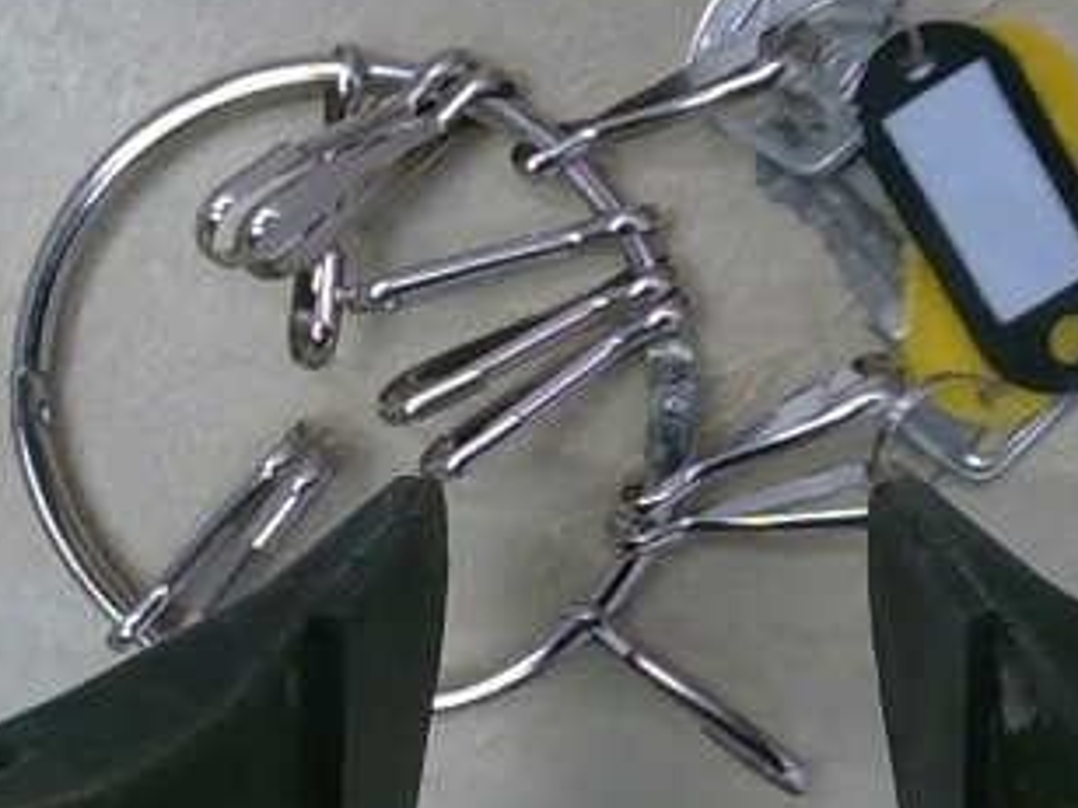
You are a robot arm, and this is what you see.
To get the yellow key at pixel (936, 344) out of the picture by the longest sideways route, do I slide it left or right?
A. left B. right
A.
Which side should I shove the yellow key at pixel (936, 344) from, right or left, so it slides out of the frame across the closer side edge?
A. left B. right
A.
